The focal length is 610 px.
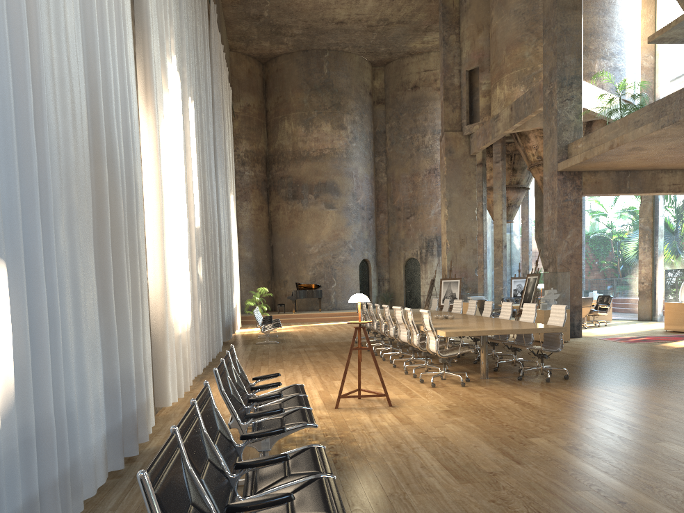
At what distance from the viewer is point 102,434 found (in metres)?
3.99

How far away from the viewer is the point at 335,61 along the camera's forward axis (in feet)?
91.1

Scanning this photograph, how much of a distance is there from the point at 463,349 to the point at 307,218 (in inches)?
776

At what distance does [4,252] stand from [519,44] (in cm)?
1801

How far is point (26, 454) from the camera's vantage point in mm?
2797

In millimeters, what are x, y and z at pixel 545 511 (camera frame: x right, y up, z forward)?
(1203, -1500, 3452)

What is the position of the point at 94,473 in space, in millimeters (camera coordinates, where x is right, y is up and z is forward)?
(-1580, -1374, 3743)

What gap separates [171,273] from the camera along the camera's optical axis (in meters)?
7.10

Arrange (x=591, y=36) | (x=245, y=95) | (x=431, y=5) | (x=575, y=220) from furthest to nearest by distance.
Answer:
(x=245, y=95)
(x=431, y=5)
(x=591, y=36)
(x=575, y=220)

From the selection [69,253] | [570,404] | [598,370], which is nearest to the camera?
[69,253]

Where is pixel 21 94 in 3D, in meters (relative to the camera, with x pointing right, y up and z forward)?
(-1.55, 0.78, 3.07)

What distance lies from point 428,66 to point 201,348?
71.4 feet

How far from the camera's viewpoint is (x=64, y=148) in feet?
12.3

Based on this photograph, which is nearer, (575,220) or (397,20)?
(575,220)

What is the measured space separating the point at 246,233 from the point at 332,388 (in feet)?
65.1

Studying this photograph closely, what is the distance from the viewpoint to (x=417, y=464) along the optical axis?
176 inches

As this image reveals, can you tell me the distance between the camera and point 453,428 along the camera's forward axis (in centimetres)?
561

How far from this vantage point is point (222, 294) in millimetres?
15319

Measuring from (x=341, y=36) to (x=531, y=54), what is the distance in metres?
10.4

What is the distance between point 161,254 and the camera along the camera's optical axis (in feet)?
22.3

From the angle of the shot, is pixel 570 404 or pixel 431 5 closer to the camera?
pixel 570 404

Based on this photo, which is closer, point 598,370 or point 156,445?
point 156,445

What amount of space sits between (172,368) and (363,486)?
364 cm
